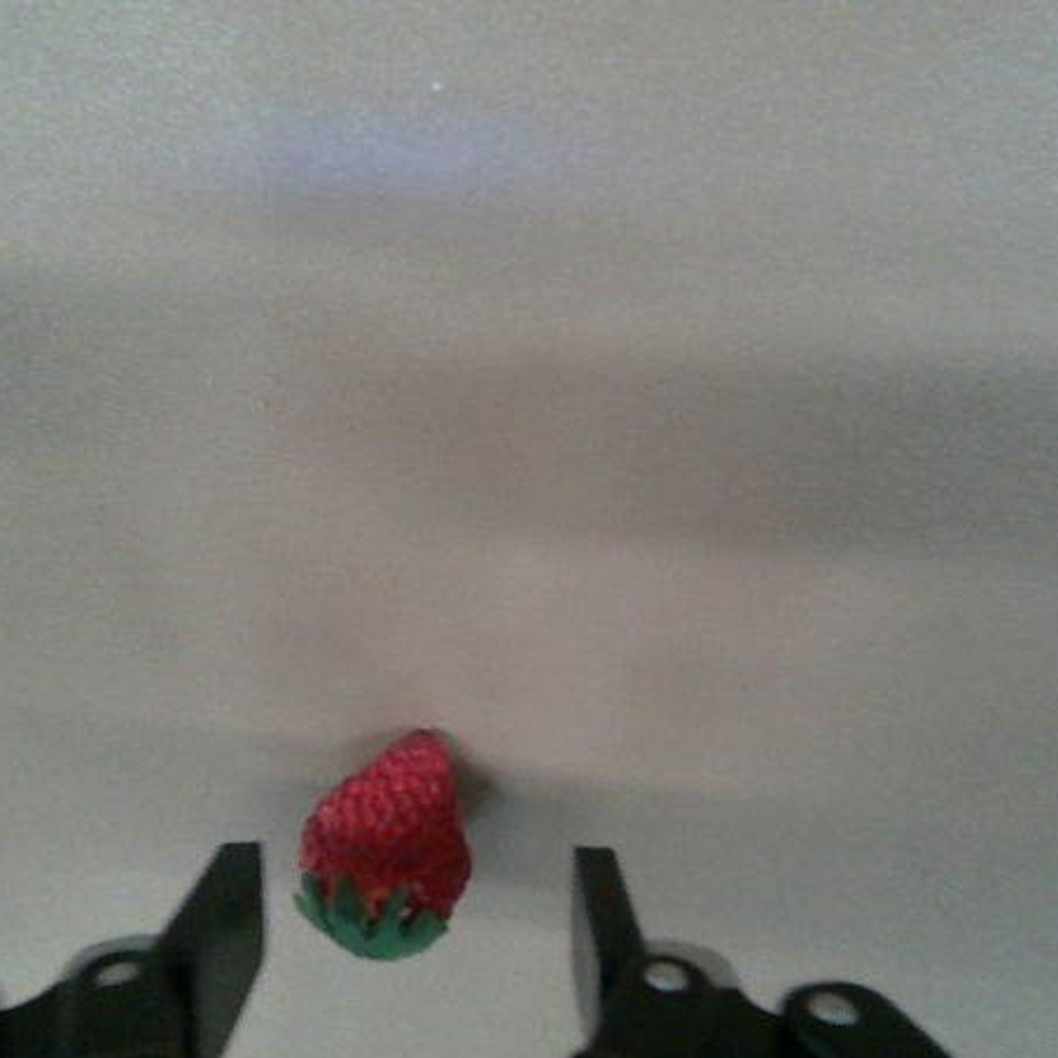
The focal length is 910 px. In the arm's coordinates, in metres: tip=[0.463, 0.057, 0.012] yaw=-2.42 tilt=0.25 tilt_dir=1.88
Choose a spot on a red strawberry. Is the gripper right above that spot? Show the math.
Red strawberry: at (386, 858)
Where the gripper would land: (422, 893)
Error right in the image ≈ -0.004 m
Error up in the image ≈ 0.013 m
Image right, in the arm's axes = (cos(yaw), sin(yaw)) = (cos(-2.42), sin(-2.42)) = (-0.751, -0.661)
Image up, in the arm's axes = (-sin(yaw), cos(yaw)) = (0.661, -0.751)
Move = error right * image right + error up * image up = -0.004 * (-0.751, -0.661) + 0.013 * (0.661, -0.751) = (0.012, -0.007) m
New position = tip + move = (0.463, 0.057) + (0.012, -0.007) = (0.475, 0.050) m
Length of the move = sqrt(0.012^2 + (-0.007)^2) = 0.014 m
Lined up (within 0.02 m)? 0.014 < 0.02, so yes
